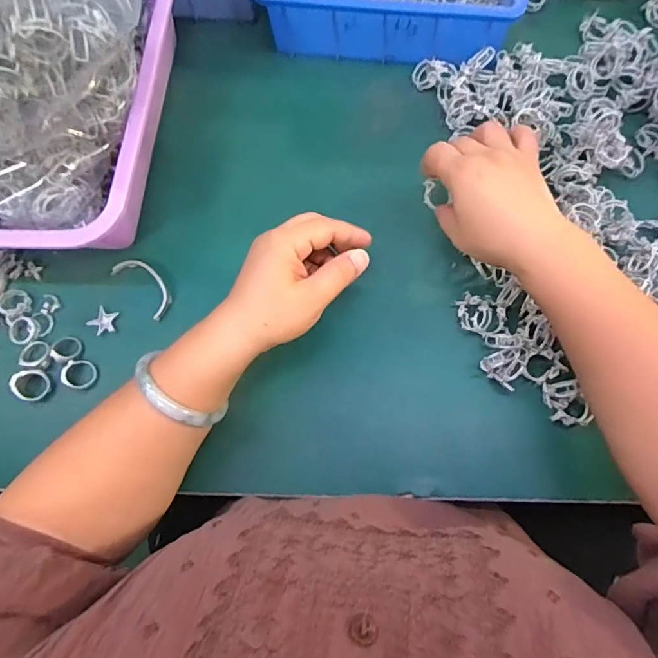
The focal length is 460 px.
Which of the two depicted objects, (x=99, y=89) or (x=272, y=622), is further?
(x=99, y=89)

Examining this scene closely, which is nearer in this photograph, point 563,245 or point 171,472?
point 563,245

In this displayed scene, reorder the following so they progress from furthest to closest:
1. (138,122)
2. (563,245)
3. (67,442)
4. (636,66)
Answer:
(636,66), (138,122), (67,442), (563,245)

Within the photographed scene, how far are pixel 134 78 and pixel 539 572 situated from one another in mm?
433

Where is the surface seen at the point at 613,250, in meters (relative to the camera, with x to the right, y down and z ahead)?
(0.239, -0.066, 0.370)

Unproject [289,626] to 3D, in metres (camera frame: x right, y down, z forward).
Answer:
(-0.017, 0.135, 0.217)

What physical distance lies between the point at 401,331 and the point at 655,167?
27.2 cm

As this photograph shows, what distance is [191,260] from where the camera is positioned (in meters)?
0.414

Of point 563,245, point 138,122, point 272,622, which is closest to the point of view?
point 272,622

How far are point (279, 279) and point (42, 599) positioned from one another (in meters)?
0.211

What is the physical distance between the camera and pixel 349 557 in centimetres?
24.9

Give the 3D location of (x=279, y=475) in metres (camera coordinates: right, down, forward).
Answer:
(-0.038, 0.114, 0.370)

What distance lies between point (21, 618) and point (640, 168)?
53.5 centimetres

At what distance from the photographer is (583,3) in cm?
44.3

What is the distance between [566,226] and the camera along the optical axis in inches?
11.24

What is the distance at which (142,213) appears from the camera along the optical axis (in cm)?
43.0

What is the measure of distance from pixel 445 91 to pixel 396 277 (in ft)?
0.608

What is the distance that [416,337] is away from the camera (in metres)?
0.375

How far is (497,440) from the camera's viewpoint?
35.5cm

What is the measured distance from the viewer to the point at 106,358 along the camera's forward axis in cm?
39.8

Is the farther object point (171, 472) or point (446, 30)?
point (446, 30)

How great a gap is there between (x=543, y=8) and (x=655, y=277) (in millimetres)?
308

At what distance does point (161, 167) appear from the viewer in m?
0.440
